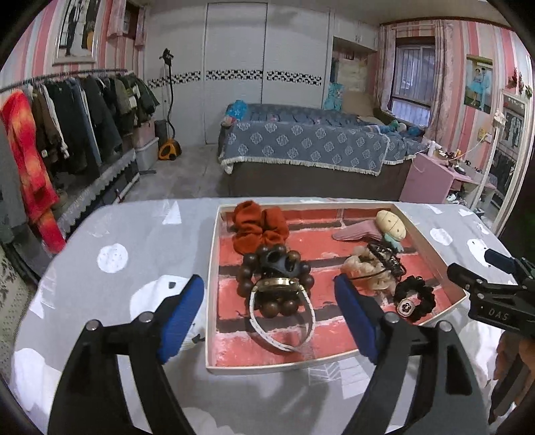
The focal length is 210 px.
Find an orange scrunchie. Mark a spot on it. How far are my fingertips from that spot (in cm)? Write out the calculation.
Where the fingertips would meet: at (267, 273), depth ≈ 13.1 cm
Orange scrunchie: at (257, 227), depth ≈ 28.4 cm
Ahead = object depth - fingertip depth = 28.4 - 13.1 = 15.3 cm
Right of the fingertips ≈ -1.5 cm
Down from the fingertips ≈ -2.4 cm
Straight-line distance = sqrt(ahead^2 + right^2 + down^2) = sqrt(15.3^2 + (-1.5)^2 + (-2.4)^2) = 15.6 cm
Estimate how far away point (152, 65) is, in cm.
222.4
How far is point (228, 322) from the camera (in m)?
0.200
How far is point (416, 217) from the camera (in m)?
0.382
